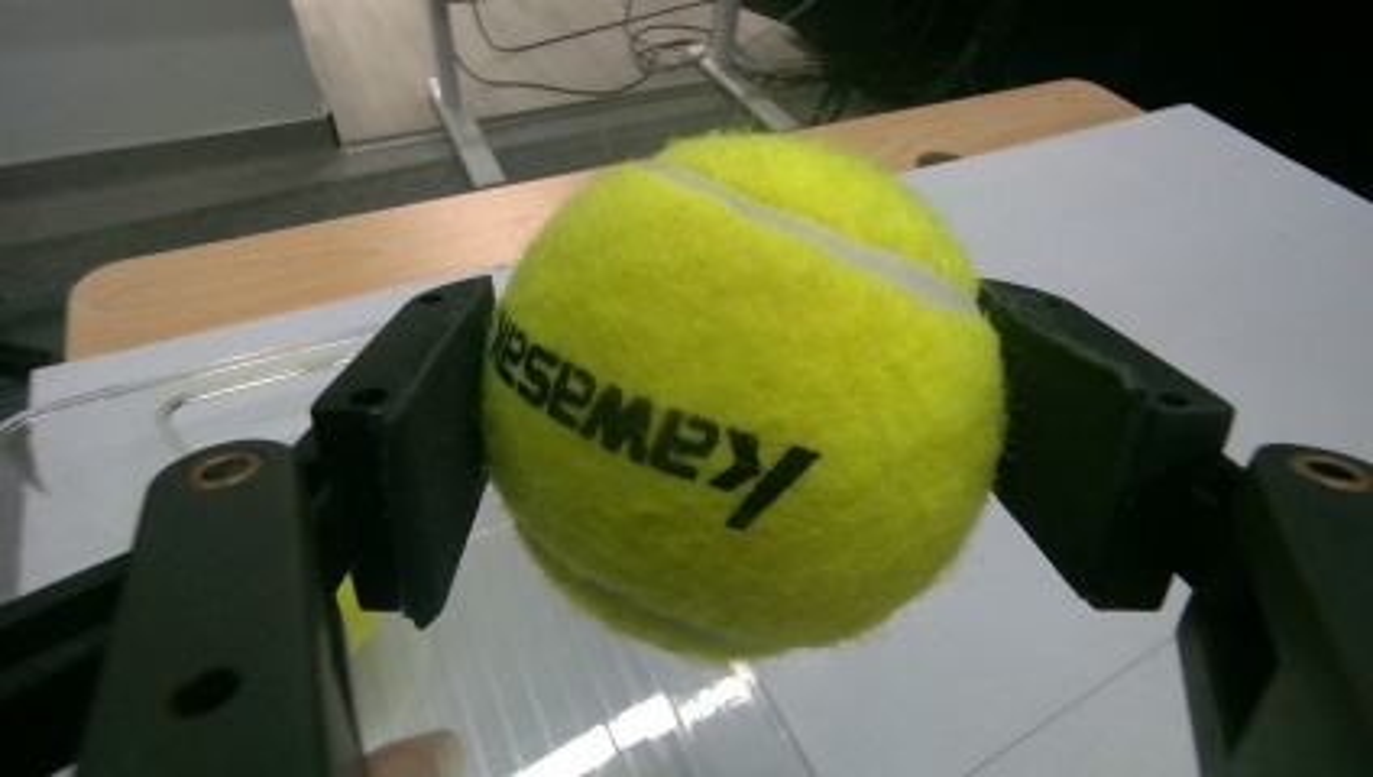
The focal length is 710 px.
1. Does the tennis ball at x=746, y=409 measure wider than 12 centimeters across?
no
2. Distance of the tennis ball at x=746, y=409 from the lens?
Roughly 78 millimeters.
